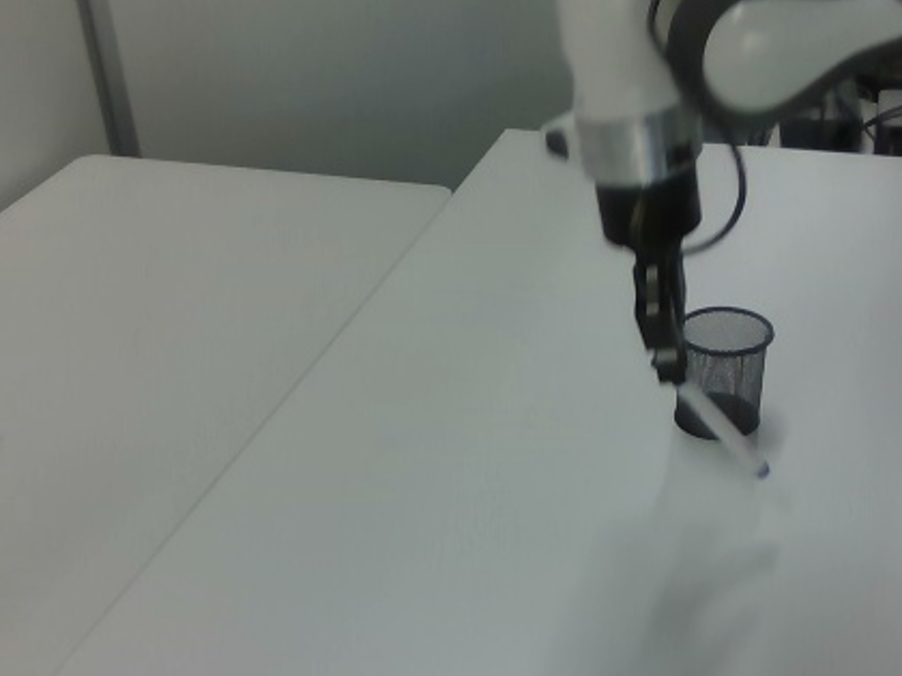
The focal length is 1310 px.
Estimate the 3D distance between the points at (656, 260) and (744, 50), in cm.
21.1
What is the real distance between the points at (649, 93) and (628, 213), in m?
0.091
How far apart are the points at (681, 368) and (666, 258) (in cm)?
10.5
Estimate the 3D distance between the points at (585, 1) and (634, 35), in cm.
4.0
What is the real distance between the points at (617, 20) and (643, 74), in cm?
4.2
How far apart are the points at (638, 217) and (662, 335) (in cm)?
9.9
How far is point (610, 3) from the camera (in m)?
0.856
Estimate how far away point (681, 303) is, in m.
0.997
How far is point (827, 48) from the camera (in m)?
0.772
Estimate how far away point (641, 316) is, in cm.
96.3
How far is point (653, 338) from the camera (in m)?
1.002
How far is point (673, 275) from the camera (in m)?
0.986
